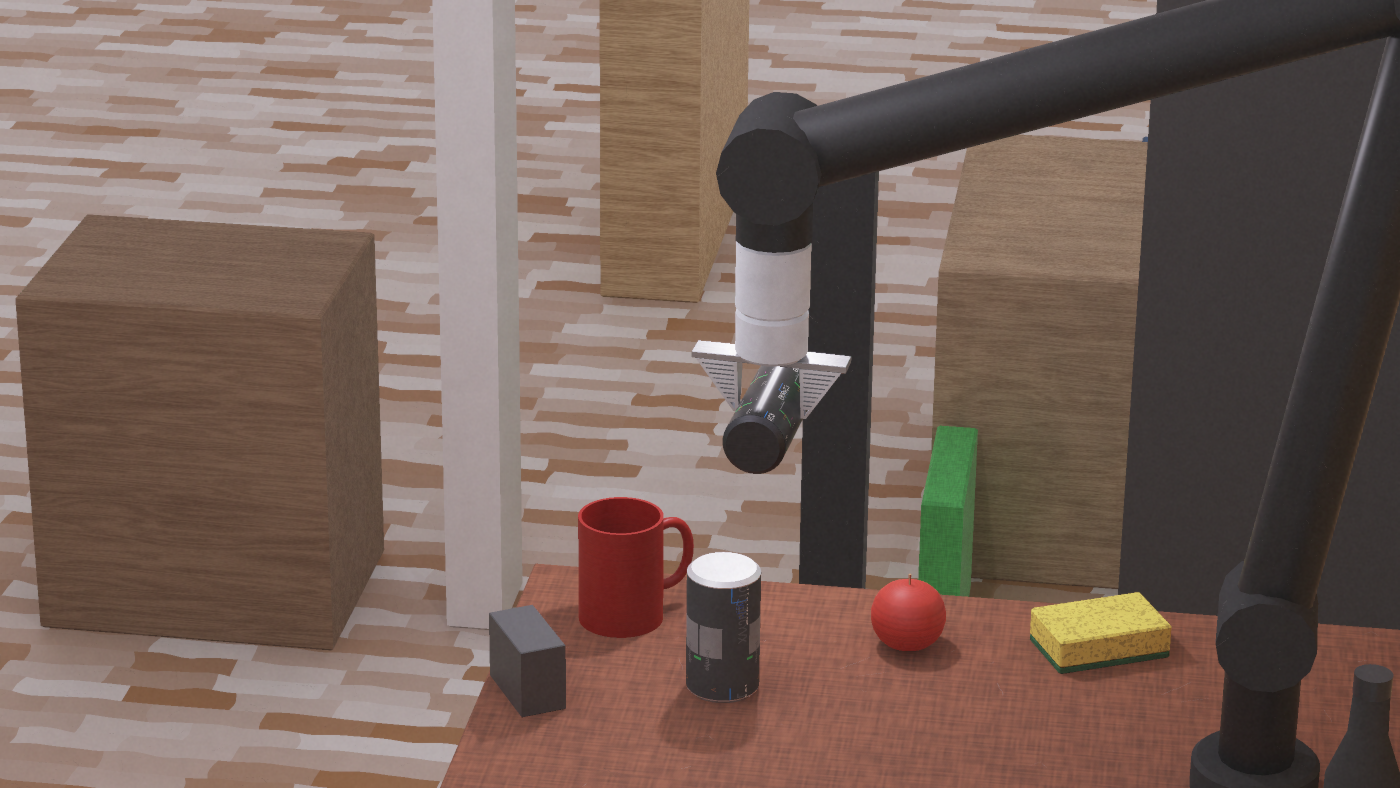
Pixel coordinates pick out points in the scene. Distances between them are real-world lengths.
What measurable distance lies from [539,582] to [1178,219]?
1028 mm

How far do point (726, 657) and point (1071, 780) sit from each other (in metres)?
0.326

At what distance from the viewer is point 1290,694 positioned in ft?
9.613

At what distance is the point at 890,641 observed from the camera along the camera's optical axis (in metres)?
3.199

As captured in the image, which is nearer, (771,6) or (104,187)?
(104,187)

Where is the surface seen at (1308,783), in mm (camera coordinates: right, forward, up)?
(514, 2950, -329)

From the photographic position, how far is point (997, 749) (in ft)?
10.035

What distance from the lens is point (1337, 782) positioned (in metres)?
2.733

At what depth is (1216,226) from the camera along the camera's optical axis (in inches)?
156.95

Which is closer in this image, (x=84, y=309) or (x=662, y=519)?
(x=662, y=519)

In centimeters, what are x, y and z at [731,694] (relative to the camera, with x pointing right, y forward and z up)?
(2.8, 312.2, -26.8)

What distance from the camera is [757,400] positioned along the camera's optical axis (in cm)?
289.1

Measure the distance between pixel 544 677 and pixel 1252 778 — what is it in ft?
2.052

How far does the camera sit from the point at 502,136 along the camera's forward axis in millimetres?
4367

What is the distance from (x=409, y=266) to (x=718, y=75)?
0.600m

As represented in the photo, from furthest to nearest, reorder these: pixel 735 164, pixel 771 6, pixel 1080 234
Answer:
pixel 771 6 > pixel 1080 234 > pixel 735 164

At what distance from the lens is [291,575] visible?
4.512 meters
